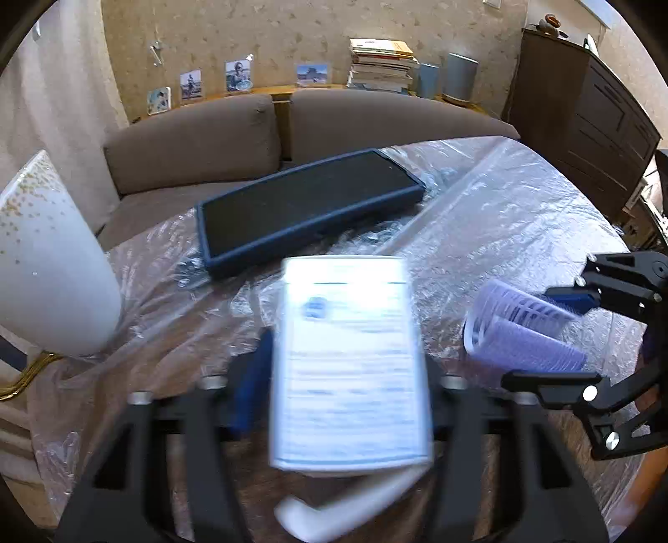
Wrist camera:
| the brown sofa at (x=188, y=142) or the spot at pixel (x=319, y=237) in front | the spot at pixel (x=319, y=237) |
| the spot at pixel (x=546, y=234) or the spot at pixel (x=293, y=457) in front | the spot at pixel (x=293, y=457) |
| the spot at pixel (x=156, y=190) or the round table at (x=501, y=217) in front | the round table at (x=501, y=217) |
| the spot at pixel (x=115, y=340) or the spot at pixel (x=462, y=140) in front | the spot at pixel (x=115, y=340) |
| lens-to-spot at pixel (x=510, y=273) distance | 15 centimetres |
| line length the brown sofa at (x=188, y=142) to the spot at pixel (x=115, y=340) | 101 centimetres |
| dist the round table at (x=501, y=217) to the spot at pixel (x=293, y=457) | 23 centimetres |
